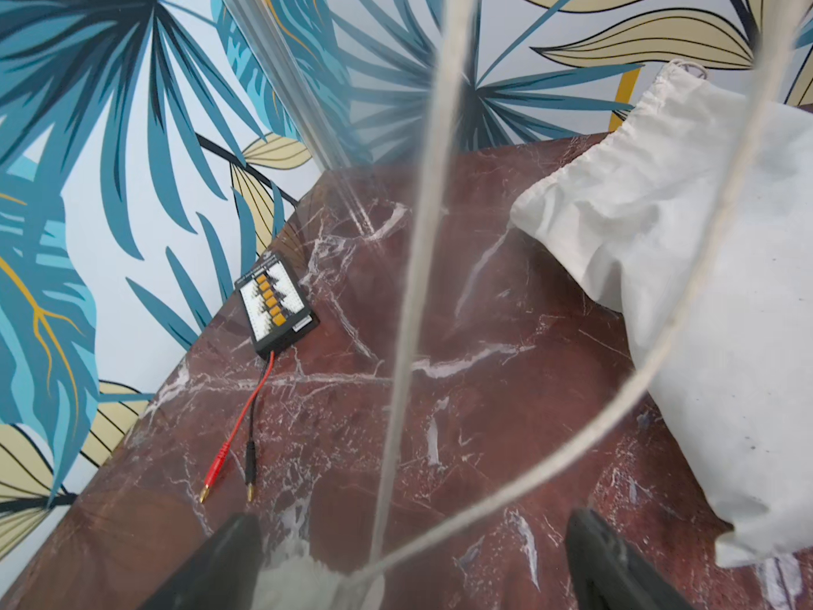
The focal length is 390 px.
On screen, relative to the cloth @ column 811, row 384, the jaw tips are lower.
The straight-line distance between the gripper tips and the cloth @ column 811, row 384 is 0.179 m.
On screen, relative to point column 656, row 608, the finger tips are higher.
